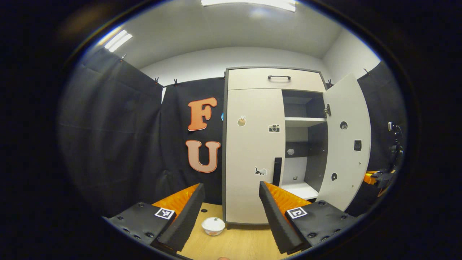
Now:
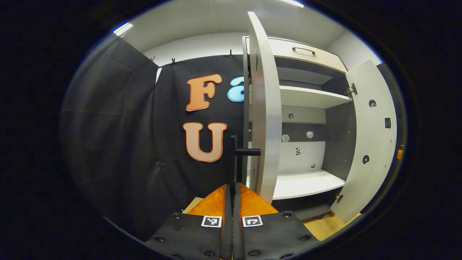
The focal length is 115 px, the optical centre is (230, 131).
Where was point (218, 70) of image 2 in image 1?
[214, 94]
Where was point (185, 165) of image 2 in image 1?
[187, 175]
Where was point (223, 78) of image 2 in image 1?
[218, 101]
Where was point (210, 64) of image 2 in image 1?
[208, 87]
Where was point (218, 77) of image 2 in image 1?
[214, 101]
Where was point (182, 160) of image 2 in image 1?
[185, 170]
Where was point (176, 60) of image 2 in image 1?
[178, 81]
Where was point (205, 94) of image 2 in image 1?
[203, 116]
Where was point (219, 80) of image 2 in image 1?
[215, 103]
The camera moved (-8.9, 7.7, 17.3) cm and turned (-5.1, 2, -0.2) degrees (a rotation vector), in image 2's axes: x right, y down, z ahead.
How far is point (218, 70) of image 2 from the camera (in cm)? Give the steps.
In image 1: (214, 94)
Lens distortion: too large to triangulate
Depth by eye ≈ 85.6 cm
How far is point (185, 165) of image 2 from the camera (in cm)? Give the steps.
In image 1: (187, 175)
Lens distortion: too large to triangulate
Depth by eye ≈ 90.6 cm
